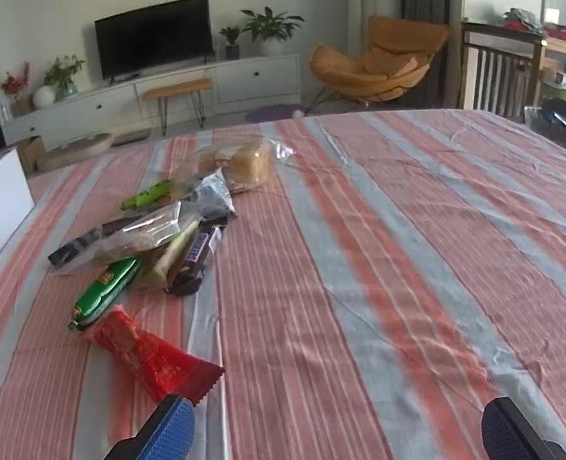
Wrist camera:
Question: Does the camera see pixel (466, 123) from a shorter distance than pixel (309, 9)?
Answer: Yep.

Question: How far away does pixel (465, 40) sit from the point where this was shot, in feet? A rough figure will do. Tell me briefly.
Answer: Maybe 7 feet.

Question: depth of pixel (556, 2)
(in feet) A rough figure will do. Tell me briefly.
Answer: 7 feet, roughly.

Question: What distance is there between pixel (556, 2) and pixel (466, 123), in feet? A rough figure will do. Tell me briefly.
Answer: It's about 9 feet.

Question: What's the distance from my viewpoint to pixel (153, 126), in feet? A rough figure will do. Tell me briefly.
Answer: The camera is 9 feet from pixel (153, 126).

Question: Could you estimate how far pixel (130, 78) is from the camera, in feet? A rough figure will do. Tell me briefly.
Answer: Estimated at 9 feet.

